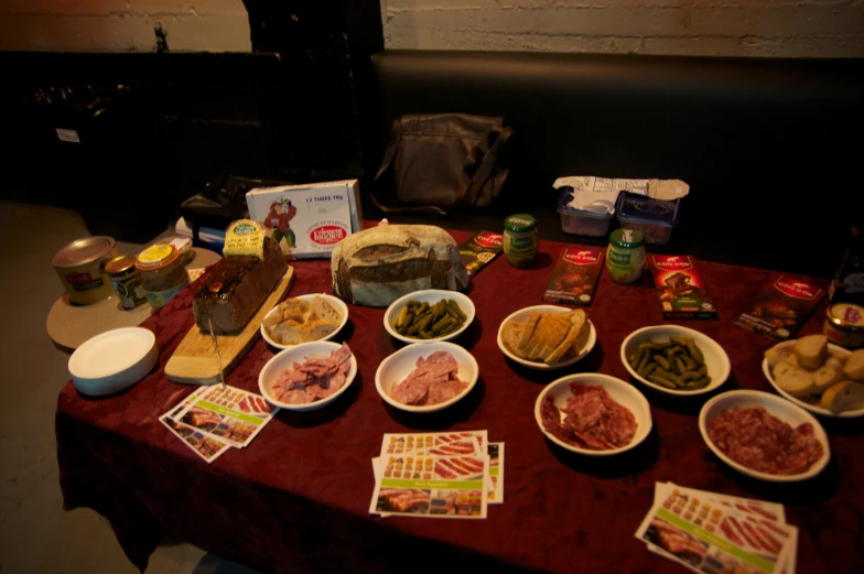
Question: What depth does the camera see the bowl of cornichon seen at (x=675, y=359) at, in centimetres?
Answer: I'd say 93.5 cm.

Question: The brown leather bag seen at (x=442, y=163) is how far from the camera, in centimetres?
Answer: Close to 173.5 cm.

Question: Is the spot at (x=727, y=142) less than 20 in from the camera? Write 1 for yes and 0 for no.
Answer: 0

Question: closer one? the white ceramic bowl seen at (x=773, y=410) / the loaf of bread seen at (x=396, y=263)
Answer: The white ceramic bowl is in front.

